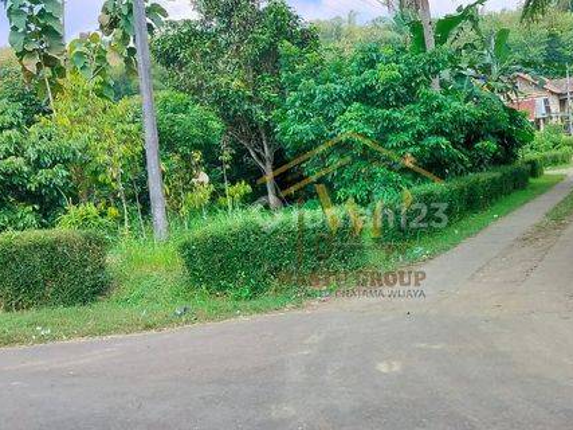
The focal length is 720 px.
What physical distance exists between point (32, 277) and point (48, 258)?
0.34 meters

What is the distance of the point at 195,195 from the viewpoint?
16706 millimetres

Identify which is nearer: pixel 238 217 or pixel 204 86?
pixel 238 217

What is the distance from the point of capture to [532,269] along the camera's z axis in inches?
404

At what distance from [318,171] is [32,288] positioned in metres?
7.52

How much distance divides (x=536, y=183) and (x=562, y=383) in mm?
24597

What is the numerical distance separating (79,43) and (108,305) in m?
10.2

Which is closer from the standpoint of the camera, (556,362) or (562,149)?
(556,362)

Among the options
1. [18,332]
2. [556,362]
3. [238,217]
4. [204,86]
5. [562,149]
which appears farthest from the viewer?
[562,149]

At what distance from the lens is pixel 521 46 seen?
207 ft

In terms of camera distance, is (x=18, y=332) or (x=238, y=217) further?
(x=238, y=217)

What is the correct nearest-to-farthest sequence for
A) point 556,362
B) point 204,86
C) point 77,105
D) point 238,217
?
point 556,362 → point 238,217 → point 77,105 → point 204,86

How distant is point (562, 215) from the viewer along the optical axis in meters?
16.6

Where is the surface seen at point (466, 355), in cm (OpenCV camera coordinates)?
(156, 122, 610)

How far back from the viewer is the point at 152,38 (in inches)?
838

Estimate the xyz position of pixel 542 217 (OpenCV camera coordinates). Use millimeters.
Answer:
(6161, 48, 16751)

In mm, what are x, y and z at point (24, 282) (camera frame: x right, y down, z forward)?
(-3671, 956, 10455)

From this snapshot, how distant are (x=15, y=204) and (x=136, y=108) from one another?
370 centimetres

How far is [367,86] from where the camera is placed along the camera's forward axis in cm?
1516

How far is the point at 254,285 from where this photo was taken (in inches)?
390

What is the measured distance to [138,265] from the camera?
1199 centimetres

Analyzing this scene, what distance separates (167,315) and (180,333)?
0.89 meters

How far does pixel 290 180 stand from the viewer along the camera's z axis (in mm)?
21465
